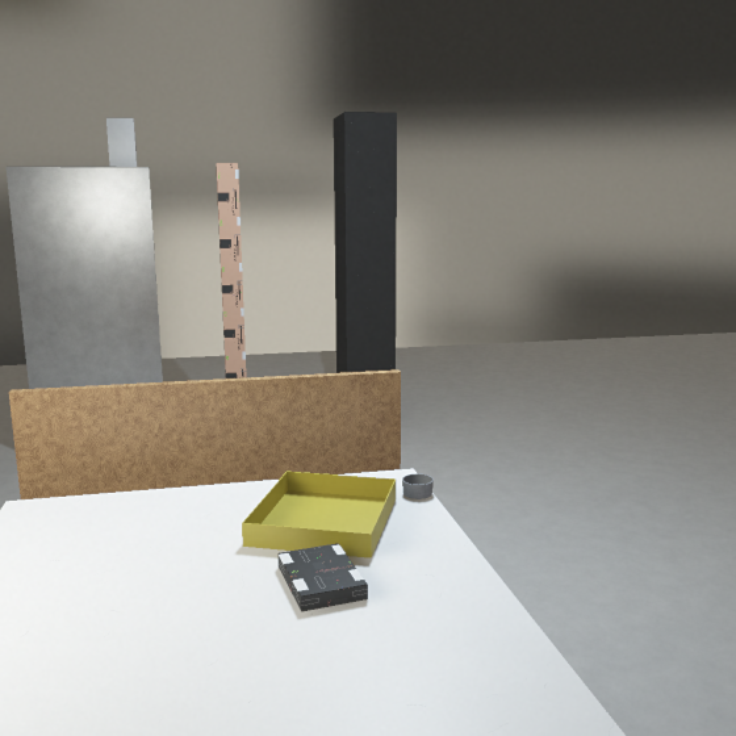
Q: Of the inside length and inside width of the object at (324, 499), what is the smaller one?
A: 18.1 cm
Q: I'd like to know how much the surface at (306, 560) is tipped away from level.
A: 0°
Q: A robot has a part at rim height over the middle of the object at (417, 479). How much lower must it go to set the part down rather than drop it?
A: 2.3 cm
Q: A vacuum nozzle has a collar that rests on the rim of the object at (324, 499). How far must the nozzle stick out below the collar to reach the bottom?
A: 3.4 cm
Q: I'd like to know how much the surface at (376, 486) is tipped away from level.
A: 90°
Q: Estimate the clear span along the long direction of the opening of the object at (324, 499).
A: 20.6 cm
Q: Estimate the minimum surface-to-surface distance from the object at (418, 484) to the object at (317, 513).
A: 1.8 cm
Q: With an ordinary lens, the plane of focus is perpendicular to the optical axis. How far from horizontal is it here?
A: 77°
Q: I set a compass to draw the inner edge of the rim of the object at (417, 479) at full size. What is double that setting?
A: 4.8 cm
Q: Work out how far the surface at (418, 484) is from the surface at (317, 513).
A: 19.5 cm
